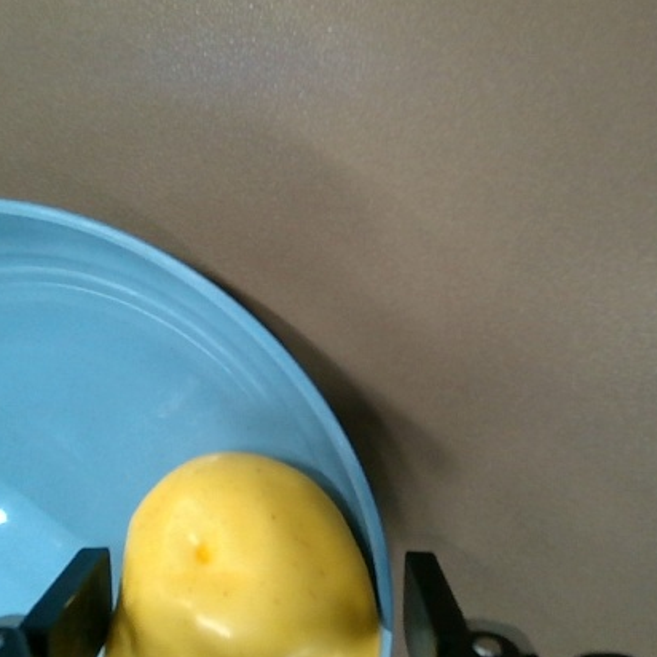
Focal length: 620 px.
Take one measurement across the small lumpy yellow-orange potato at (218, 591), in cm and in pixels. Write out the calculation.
Actual size ≈ 5.8 cm
Endpoints: (120, 591), (373, 591)
Apparent size = 373 − 120 = 253 px
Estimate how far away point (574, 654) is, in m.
0.165
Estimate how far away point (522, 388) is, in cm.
15.4
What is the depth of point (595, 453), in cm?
15.4
